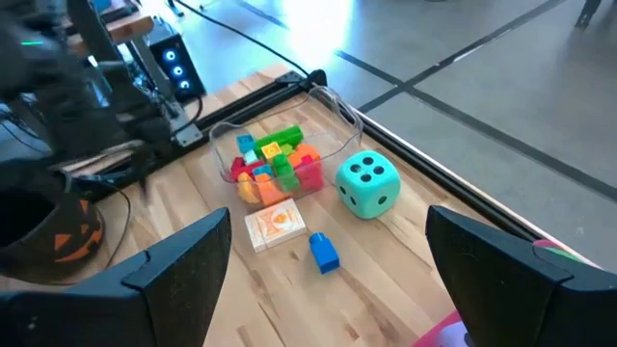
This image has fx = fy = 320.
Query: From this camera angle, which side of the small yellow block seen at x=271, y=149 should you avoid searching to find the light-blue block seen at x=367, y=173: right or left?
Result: left
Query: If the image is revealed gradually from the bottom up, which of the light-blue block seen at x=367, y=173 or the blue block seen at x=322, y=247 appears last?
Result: the light-blue block
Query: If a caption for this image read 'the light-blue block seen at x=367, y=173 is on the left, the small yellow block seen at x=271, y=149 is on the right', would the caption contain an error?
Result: yes
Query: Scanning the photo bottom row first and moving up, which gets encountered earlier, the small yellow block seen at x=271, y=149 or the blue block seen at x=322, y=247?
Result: the blue block
